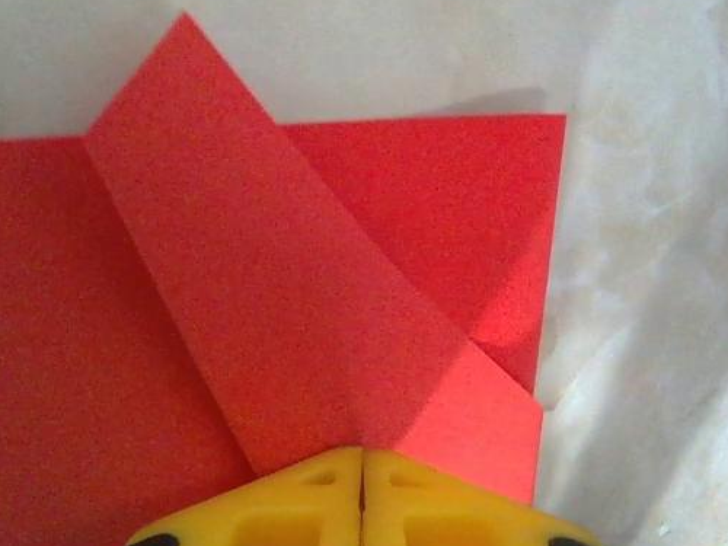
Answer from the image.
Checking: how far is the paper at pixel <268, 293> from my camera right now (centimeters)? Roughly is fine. ~7 cm.
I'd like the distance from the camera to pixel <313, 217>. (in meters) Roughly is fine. ~0.07 m.
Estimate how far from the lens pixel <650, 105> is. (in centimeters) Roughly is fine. ~12 cm.
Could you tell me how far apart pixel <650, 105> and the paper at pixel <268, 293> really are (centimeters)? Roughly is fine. ~10 cm.
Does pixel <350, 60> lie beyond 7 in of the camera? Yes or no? No.
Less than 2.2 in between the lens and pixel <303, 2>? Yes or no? No.
